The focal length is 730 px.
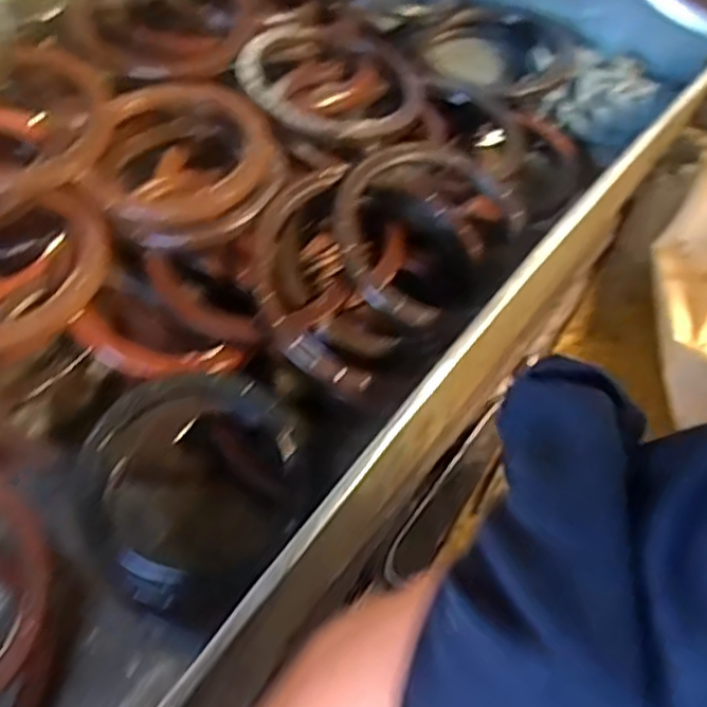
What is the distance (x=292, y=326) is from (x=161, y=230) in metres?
0.123

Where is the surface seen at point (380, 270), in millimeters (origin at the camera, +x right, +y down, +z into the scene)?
(22, -68, 596)

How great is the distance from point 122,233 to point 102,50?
19.5cm

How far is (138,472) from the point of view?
20.47 inches

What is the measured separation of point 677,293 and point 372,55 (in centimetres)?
35.7

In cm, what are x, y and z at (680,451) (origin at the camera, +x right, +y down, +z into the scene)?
(7.4, 2.2, 16.5)

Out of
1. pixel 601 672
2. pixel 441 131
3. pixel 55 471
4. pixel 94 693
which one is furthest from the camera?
pixel 441 131

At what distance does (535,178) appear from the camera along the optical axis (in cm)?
70.8

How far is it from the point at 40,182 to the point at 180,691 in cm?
36.3

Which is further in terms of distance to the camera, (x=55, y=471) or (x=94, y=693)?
(x=55, y=471)

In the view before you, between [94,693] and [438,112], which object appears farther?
[438,112]

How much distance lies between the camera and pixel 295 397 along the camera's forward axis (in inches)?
21.29

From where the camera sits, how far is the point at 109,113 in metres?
0.573

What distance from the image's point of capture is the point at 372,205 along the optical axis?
1.905 ft

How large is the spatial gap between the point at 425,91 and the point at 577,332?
278 millimetres

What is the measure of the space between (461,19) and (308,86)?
0.709ft

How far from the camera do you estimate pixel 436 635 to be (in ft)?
0.541

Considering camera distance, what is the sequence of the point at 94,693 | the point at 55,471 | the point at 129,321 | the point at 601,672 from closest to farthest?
1. the point at 601,672
2. the point at 94,693
3. the point at 55,471
4. the point at 129,321

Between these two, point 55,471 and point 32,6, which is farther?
point 32,6

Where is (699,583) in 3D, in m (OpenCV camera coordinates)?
(0.068, 0.045, 0.142)

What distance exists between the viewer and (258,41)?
0.664m

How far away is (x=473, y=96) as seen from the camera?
66.7 centimetres

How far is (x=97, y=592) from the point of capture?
46.2 cm
